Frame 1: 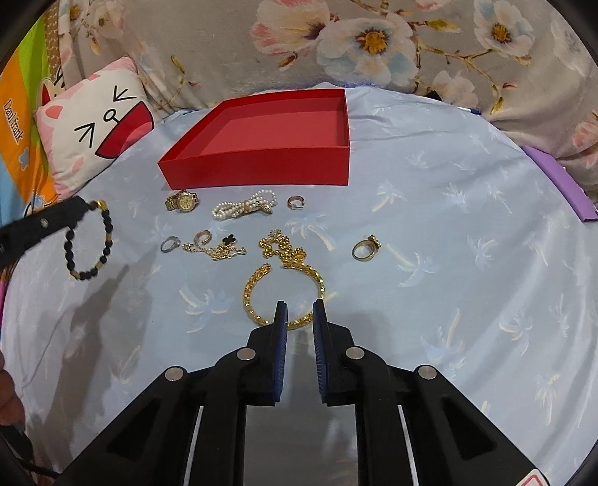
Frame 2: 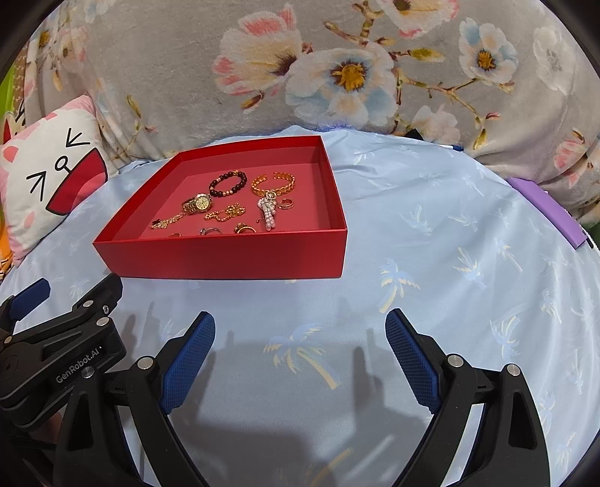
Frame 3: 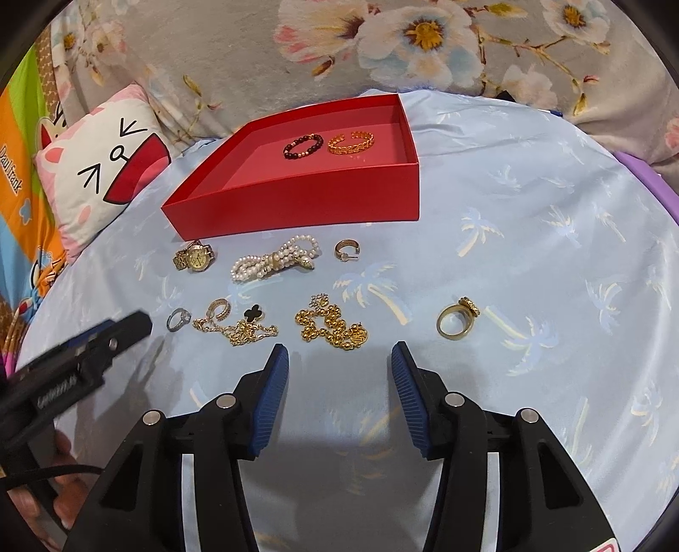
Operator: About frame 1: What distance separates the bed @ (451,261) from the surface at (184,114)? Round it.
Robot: 71 cm
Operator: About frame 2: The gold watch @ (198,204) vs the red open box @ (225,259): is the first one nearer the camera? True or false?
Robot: false
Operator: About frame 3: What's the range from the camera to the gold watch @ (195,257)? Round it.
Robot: 20 cm
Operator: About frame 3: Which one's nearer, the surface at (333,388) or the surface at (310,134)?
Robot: the surface at (333,388)
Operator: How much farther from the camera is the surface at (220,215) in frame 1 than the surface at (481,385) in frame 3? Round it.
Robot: 12 cm
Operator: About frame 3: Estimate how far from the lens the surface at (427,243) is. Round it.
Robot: 18 cm
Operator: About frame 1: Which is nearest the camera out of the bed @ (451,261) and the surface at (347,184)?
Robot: the bed @ (451,261)
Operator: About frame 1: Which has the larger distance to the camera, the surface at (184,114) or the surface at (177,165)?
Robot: the surface at (184,114)
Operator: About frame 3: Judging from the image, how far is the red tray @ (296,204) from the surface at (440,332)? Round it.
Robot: 14 cm
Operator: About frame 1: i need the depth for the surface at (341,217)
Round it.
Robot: 22 cm
